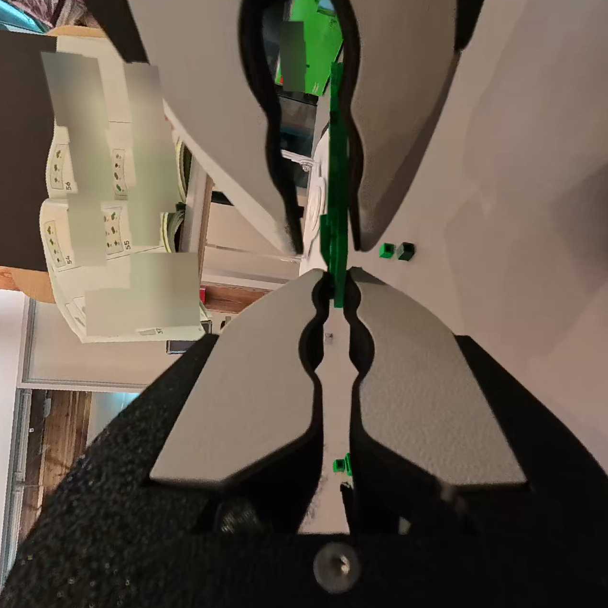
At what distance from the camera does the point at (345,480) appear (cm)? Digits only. 32.7
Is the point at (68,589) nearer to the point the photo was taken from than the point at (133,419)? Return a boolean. True
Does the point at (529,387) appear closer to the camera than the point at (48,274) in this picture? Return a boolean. True
